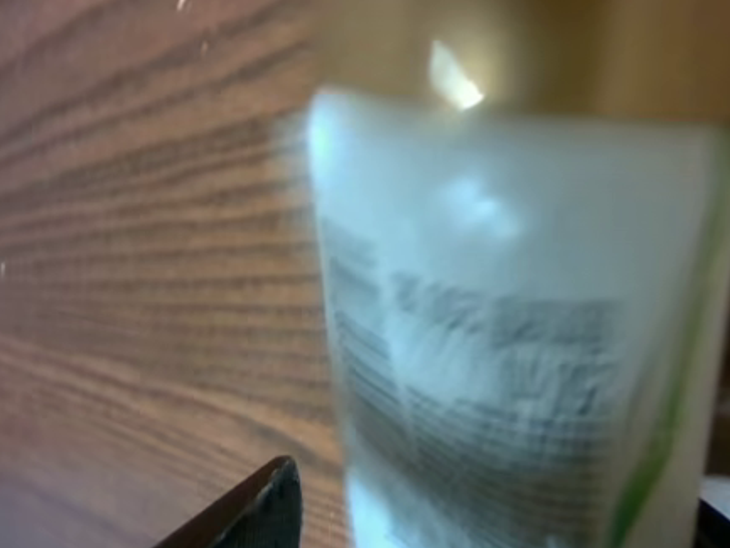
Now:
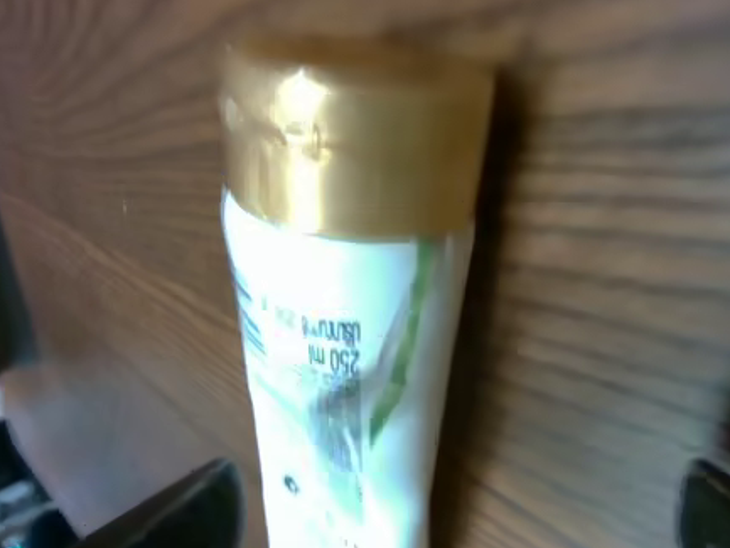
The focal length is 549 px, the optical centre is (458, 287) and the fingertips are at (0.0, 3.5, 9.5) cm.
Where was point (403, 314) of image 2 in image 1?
[687, 284]
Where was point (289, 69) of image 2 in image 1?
out of view
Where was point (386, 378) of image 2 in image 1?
[650, 421]
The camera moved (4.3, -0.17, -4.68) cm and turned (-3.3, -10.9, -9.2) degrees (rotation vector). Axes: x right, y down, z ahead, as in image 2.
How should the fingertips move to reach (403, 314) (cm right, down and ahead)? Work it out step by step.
In image 1: (687, 284)
Lens distortion: small
With the camera's turn undone = (687, 284) rotated by (3.3, 10.9, 9.2) degrees = (821, 300)
Parallax in x = 821 − 403 = 418 px
Pixels from centre = 821 − 458 = 363 px
Depth = (focal length × move right − pixels from centre × move ahead) ÷ parallax = (549 × 4.3 − 363 × (-4.68)) ÷ 418 = (2360.7 − (-1698.84)) ÷ 418 = 4059.54 ÷ 418 = 9.7 cm
Right of the camera = (x − centre x) × depth ÷ focal length = (403 − 458) × 9.7 ÷ 549 = -1.0 cm
Down from the camera = (y − centre y) × depth ÷ focal length = (314 − 287) × 9.7 ÷ 549 = 0.5 cm
Offset = (right, down, depth) − fingertips = (-1.0, 0.5, 9.7) − (0.0, 3.5, 9.5) = (-1.0, -3.0, 0.2) cm
Is that point where the fingertips would close? no
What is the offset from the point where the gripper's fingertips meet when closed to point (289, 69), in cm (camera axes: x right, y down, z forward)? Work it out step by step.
In image 1: out of view, so can't triangulate
Depth ≈ 8.0 cm
Right of the camera = (x − centre x) × depth ÷ focal length = (289 − 458) × 8.0 ÷ 549 = -2.5 cm
Down from the camera = (y − centre y) × depth ÷ focal length = (69 − 287) × 8.0 ÷ 549 = -3.2 cm
Offset = (right, down, depth) − fingertips = (-2.5, -3.2, 8.0) − (0.0, 3.5, 9.5) = (-2.5, -6.7, -1.5) cm
Is that point where the fingertips would close? no
